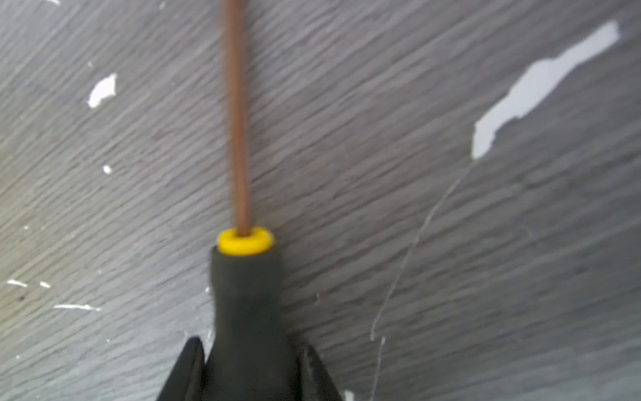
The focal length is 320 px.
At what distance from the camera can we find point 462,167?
0.079 m

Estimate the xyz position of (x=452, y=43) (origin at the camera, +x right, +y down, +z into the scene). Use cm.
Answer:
(2.8, -3.2, 7.2)

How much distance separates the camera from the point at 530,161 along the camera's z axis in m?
0.077

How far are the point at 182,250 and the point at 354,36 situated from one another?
0.072 m

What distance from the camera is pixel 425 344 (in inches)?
3.63

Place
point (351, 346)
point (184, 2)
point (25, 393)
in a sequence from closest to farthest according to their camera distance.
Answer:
1. point (184, 2)
2. point (351, 346)
3. point (25, 393)

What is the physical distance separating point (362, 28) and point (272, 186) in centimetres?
4.2

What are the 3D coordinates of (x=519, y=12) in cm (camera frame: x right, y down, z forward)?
(4.0, -3.6, 6.9)

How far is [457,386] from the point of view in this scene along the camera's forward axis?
0.095 m

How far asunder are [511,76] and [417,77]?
1.8 centimetres

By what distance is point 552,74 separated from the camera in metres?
0.072

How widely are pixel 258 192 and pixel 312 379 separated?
0.147 ft

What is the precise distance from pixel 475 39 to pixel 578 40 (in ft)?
0.060

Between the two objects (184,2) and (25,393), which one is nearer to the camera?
(184,2)

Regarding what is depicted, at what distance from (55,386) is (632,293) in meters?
0.181

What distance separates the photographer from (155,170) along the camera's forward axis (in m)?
0.087

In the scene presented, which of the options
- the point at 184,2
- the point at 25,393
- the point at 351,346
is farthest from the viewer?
the point at 25,393

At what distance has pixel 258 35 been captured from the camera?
7.4 centimetres

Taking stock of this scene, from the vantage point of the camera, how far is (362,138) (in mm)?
79

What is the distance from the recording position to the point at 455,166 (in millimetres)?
79

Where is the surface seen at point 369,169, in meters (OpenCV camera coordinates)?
(0.011, -0.008, 0.081)

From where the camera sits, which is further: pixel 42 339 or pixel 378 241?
pixel 42 339
